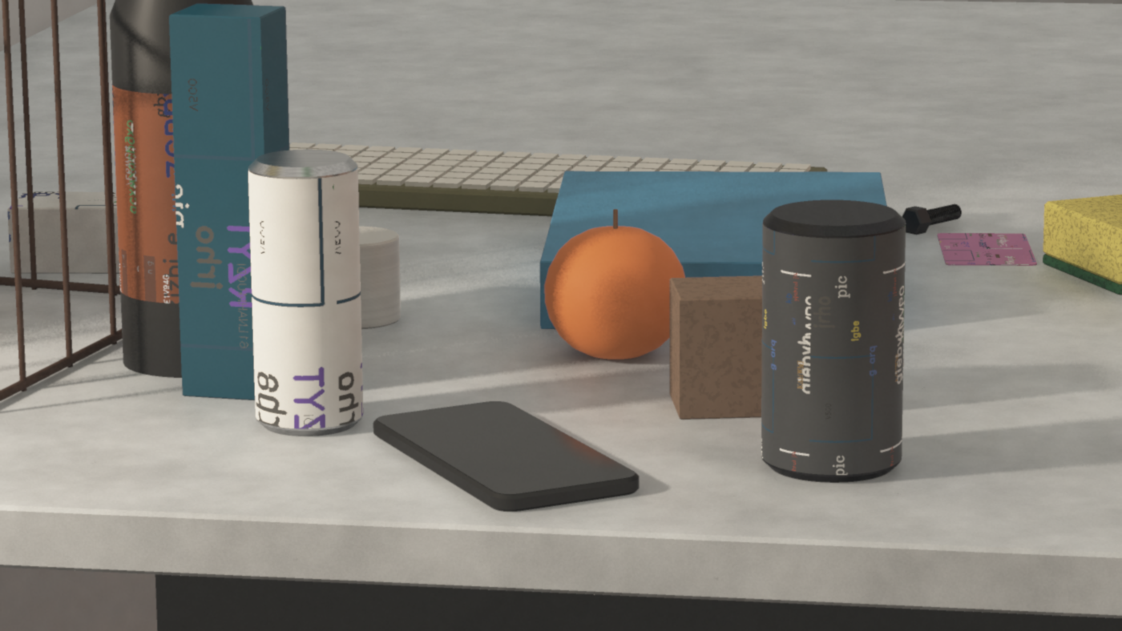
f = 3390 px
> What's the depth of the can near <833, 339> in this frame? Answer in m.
around 1.55 metres
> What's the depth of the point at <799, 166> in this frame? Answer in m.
around 2.22 metres
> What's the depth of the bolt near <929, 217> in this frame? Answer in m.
around 2.09 metres
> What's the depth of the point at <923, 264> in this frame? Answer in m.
around 2.01 metres
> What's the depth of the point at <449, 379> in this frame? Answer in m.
around 1.76 metres
